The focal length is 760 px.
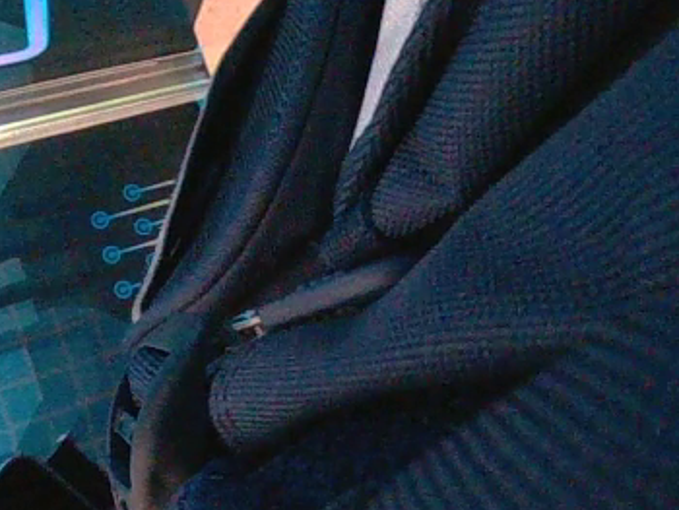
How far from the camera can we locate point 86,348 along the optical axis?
2.338ft

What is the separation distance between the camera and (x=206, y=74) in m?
0.78

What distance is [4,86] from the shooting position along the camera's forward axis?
69.2cm

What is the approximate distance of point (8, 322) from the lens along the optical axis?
0.69m

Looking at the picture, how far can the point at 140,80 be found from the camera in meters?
0.75

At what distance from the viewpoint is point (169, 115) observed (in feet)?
2.58

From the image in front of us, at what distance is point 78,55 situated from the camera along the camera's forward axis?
2.264 ft

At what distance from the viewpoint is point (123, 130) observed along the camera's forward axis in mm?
764

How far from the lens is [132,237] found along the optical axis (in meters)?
0.75
